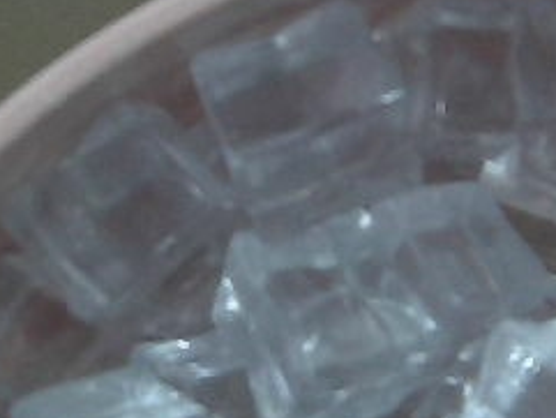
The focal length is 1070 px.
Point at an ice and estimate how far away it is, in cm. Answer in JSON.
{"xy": [331, 132], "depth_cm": 15.2}
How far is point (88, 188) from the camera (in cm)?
15.0
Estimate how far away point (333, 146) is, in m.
0.153
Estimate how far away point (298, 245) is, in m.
0.155
